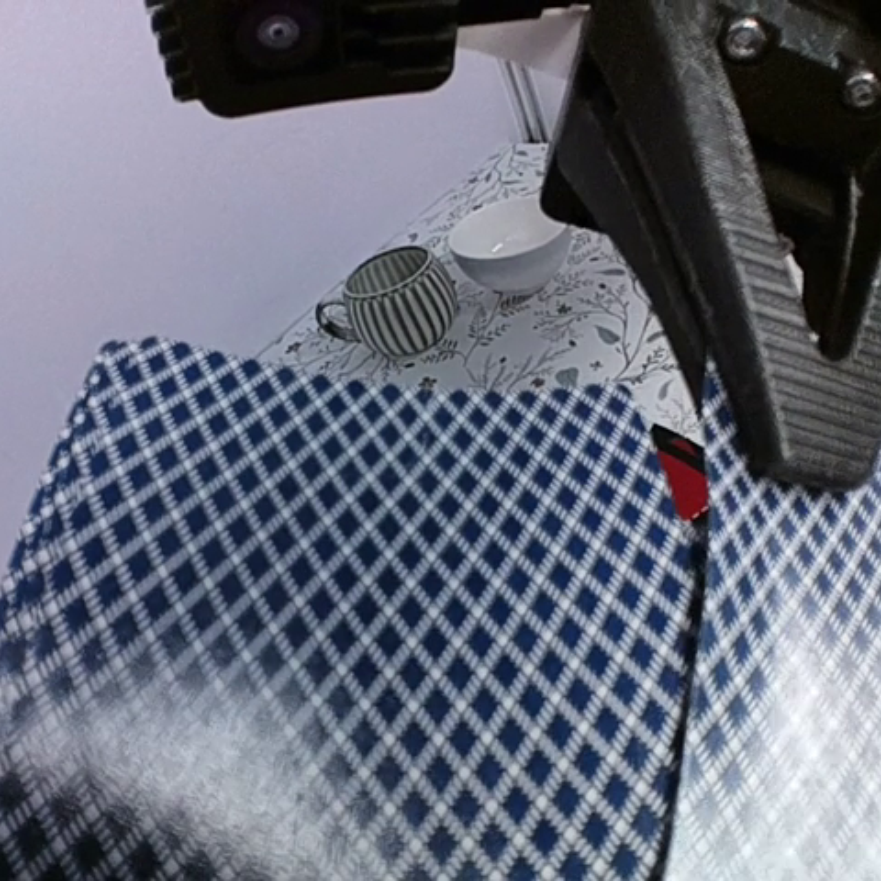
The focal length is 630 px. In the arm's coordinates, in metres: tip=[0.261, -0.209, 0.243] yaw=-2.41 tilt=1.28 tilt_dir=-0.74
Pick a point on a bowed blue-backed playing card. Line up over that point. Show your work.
Bowed blue-backed playing card: pixel (323, 628)
Going straight down, the gripper lands at: (404, 749)
Offset right in the picture ~ 0.011 m, ignoring height (the point only appears left of the landing spot because of the viewpoint)
Offset up in the picture ~ -0.006 m, ignoring height (the point only appears above the landing spot because of the viewpoint)
Picture right, in the arm's axes = (cos(yaw), sin(yaw)) = (cos(-2.41), sin(-2.41)) = (-0.744, -0.668)
Picture up, in the arm's axes = (-sin(yaw), cos(yaw)) = (0.668, -0.744)
Move = offset right * picture right + offset up * picture up = 0.011 * (-0.744, -0.668) + (-0.006) * (0.668, -0.744) = (-0.012, -0.003) m
Goal = tip + move = (0.261, -0.209) + (-0.012, -0.003) = (0.249, -0.212) m
Distance to move = sqrt((-0.012)**2 + (-0.003)**2) = 0.012 m
Lined up before the move (within 0.02 m)? 0.012 < 0.02, so yes
